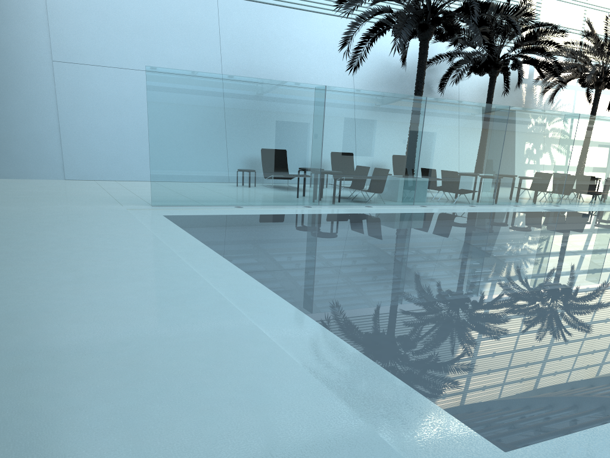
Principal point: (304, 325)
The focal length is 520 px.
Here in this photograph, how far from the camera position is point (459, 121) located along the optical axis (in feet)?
44.4

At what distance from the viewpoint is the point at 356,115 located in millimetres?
12207

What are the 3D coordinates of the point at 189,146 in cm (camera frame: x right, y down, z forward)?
(-239, -372, 1078)

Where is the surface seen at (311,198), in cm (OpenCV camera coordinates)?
(15, -302, 1238)

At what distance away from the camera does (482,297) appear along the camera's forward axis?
5.63 meters

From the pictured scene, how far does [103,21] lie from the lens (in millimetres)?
15224

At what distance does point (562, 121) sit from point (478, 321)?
13.2m

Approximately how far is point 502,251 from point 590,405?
5.41 meters

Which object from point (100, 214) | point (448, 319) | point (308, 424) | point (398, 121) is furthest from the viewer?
point (398, 121)

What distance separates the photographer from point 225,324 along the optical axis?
4259 millimetres

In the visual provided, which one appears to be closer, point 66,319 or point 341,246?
point 66,319

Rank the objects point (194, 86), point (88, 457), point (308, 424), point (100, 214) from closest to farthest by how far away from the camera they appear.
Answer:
1. point (88, 457)
2. point (308, 424)
3. point (100, 214)
4. point (194, 86)

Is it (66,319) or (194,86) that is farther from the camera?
(194,86)

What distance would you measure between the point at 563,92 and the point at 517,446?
26.1 m

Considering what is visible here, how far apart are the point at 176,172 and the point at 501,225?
277 inches

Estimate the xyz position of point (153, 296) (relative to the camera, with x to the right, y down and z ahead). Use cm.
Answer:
(-142, -28, 490)

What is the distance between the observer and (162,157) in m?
10.6

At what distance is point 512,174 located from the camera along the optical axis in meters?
14.9

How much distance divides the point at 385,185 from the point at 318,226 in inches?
164

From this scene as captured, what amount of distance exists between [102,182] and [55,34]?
4.24m

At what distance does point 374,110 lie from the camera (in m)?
12.4

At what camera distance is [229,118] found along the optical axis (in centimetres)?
1095

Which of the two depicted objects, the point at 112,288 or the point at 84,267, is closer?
the point at 112,288
